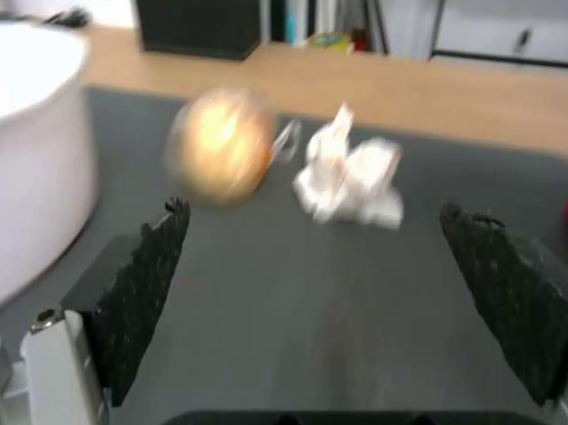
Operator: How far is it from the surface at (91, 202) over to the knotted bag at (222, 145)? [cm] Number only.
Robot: 11.7
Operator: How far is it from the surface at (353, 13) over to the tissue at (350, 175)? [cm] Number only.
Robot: 268.0
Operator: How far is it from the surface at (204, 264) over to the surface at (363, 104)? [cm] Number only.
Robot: 29.9
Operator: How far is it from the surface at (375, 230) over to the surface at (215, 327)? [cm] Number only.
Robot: 14.5
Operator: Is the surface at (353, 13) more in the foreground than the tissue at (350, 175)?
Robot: No
